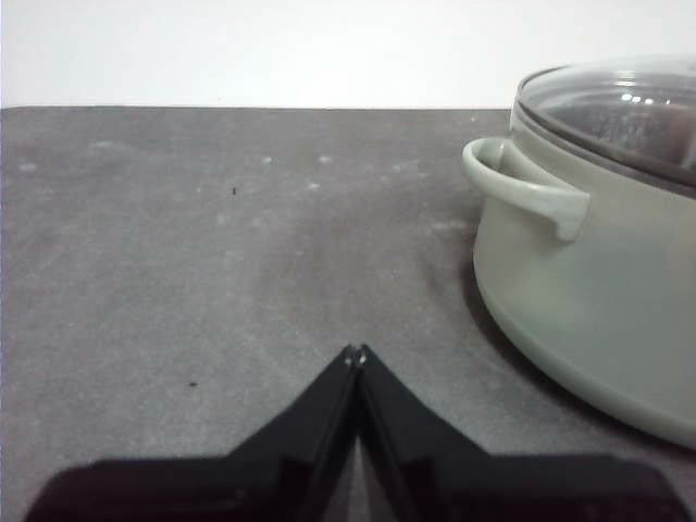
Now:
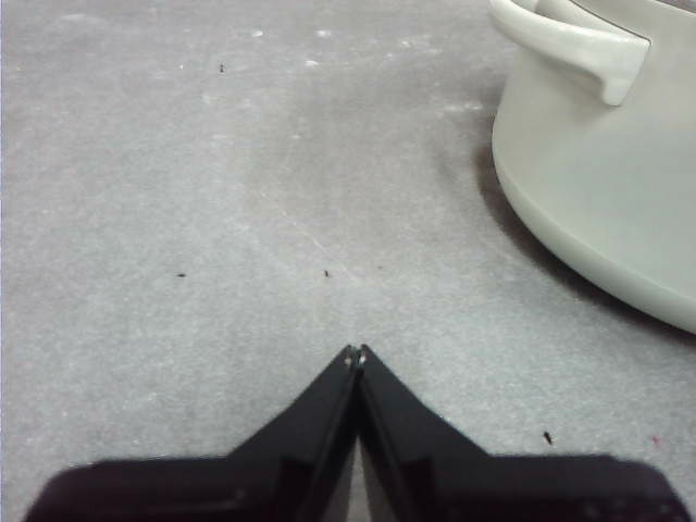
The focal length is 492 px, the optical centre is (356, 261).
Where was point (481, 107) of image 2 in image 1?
[465, 224]
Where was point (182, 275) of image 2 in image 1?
[193, 384]
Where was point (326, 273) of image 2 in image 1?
hidden
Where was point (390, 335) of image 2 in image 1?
hidden
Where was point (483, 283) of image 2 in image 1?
[470, 391]
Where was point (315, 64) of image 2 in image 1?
[317, 187]
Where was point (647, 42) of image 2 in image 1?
[589, 195]
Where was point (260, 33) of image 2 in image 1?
[269, 159]
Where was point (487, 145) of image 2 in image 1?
[470, 262]
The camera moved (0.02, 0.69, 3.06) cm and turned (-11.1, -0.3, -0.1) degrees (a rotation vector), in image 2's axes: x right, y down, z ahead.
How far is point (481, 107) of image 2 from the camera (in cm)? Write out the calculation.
Match in image 1: (465, 224)
Lens distortion: small
Corrected for the turn = (465, 224) rotated by (11.1, 0.3, 0.1) degrees = (472, 126)
Disparity in y = 126 - 107 = 19 px
Pixels from centre = 126 - 261 = -135 px
Depth = (focal length · move down - pixels from centre · move ahead) / disparity = (492 · 0.69 - (-135) · 3.06) / 19 = (339.48 - (-413.1)) / 19 = 752.58 / 19 = 39.6 cm
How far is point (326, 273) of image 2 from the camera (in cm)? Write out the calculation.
Match in image 1: hidden, so can't triangulate
Estimated depth ≈ 25.1 cm
